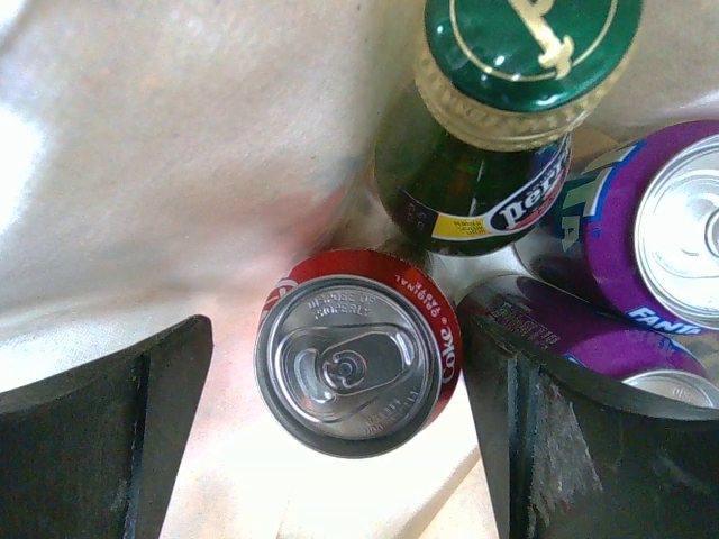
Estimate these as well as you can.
Is it the point at 417,402 or the point at 529,475 that's closer to the camera?
point at 529,475
The point at 475,235: how much farther than the point at 563,372? [m] Number only.
0.034
What's the depth to the point at 74,382? [m] Number only.
0.085
distance camera the point at 98,458
[m] Number only.
0.080
How far apart are the point at 529,475 and the point at 417,402 in real space, point to point? [m] Number only.
0.033
I want to know how far the point at 417,383 is from the camera. [m] Number only.
0.117
